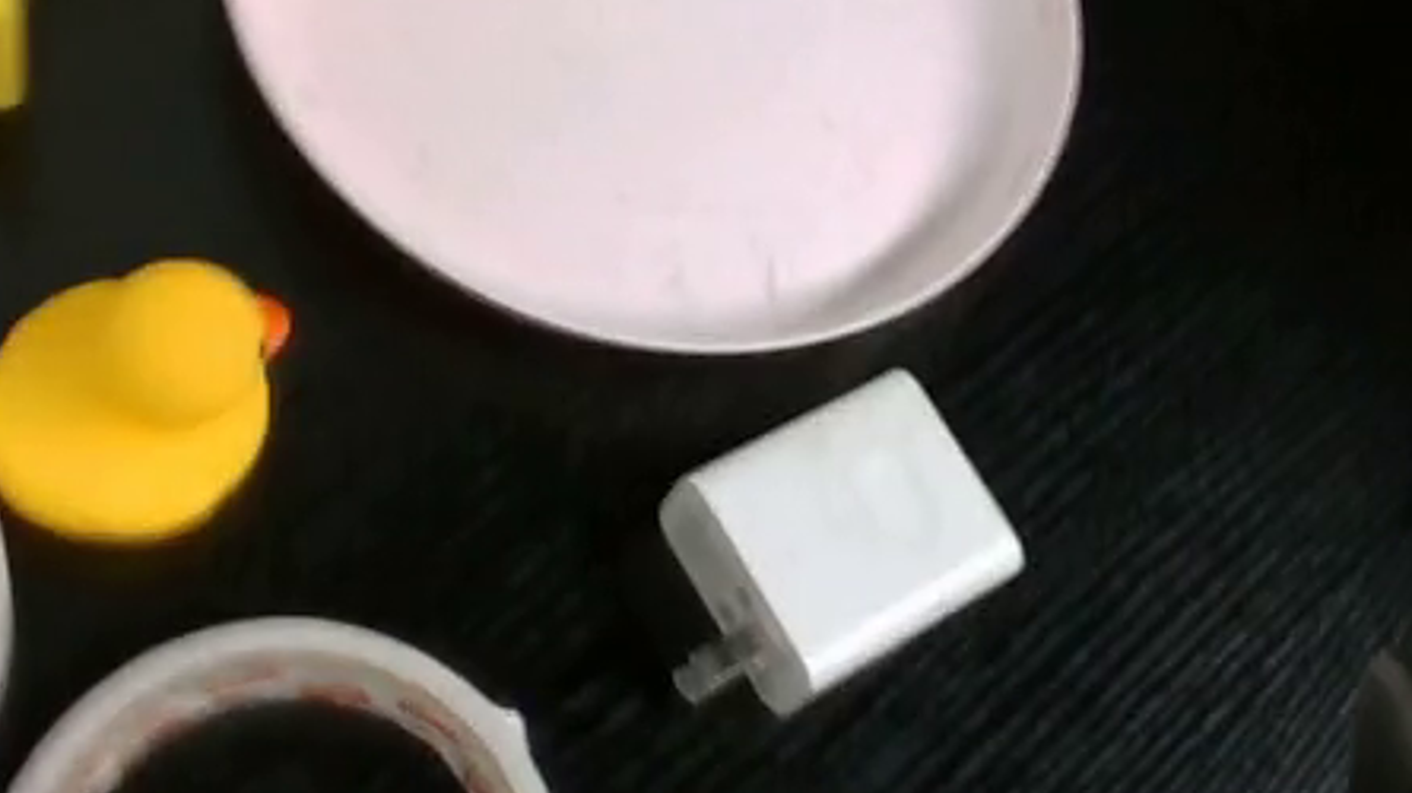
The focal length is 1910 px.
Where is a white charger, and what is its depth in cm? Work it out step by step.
Position in the image: (836, 537)
Edges: (708, 614), (967, 455)
Apparent span = √((967 - 708)² + (614 - 455)²) = 304 px
Actual span ≈ 5.9 cm
Depth = focal length · actual span / apparent span = 1910 · 5.9 / 304 = 37.1 cm
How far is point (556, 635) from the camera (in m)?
0.366
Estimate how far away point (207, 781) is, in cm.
33.8
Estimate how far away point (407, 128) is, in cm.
40.6
